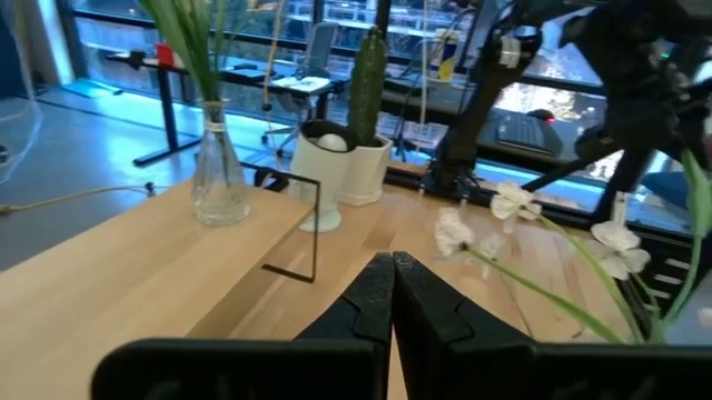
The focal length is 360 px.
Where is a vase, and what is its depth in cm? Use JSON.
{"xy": [220, 190], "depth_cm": 42.9}
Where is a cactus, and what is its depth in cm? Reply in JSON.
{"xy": [372, 61], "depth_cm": 70.8}
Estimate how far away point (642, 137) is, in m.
0.36
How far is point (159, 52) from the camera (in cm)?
241.5
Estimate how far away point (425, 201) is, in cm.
89.7
